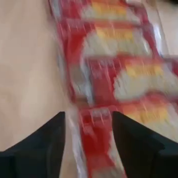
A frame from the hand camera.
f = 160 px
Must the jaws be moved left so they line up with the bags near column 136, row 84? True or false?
False.

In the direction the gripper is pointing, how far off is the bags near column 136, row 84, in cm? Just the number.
9

